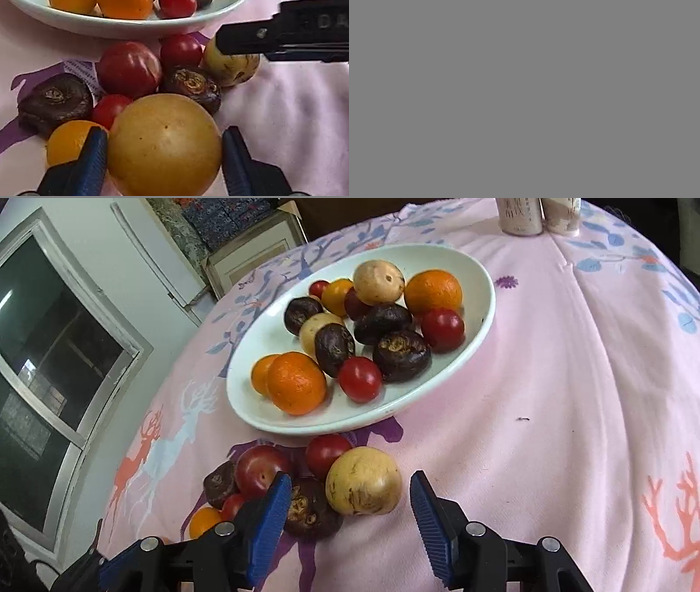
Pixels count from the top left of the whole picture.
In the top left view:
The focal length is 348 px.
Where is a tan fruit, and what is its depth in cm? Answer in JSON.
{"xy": [229, 68], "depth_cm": 23.0}
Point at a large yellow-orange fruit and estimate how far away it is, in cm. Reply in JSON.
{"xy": [164, 151], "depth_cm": 10.9}
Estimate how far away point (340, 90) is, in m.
0.26
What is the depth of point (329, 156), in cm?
20.8
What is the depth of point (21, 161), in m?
0.18
